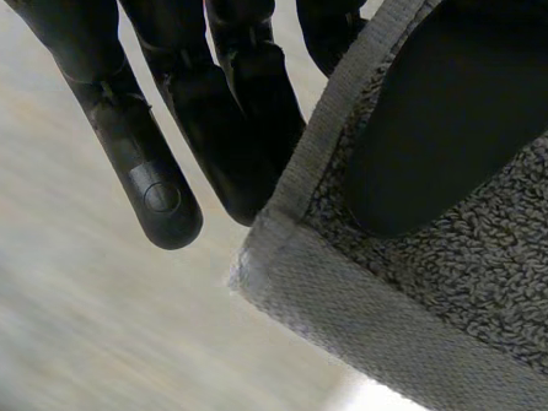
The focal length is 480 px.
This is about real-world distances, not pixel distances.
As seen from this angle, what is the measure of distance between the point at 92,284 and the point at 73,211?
0.076 metres

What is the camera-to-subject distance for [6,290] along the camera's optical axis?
0.498 m

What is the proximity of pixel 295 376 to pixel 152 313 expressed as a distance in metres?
0.166

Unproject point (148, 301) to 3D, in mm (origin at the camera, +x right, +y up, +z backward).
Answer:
(-130, -100, -506)

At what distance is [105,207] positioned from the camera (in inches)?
19.90

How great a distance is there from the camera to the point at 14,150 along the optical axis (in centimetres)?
50.2

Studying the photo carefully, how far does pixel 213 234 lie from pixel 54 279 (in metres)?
0.165

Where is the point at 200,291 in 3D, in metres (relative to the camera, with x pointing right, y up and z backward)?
(-0.076, -0.091, -0.510)

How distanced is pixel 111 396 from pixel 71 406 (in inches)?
1.57

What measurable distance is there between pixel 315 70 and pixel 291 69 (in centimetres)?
2.5

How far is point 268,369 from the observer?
511 mm

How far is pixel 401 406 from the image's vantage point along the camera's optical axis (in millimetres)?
434

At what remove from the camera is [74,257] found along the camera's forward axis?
50.2 centimetres

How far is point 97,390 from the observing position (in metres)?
0.500

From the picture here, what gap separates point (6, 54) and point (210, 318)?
33.3 centimetres

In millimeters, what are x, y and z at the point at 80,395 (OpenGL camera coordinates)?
(-199, -197, -499)

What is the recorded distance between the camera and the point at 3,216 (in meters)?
0.499

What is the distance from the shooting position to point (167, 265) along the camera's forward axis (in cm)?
50.8
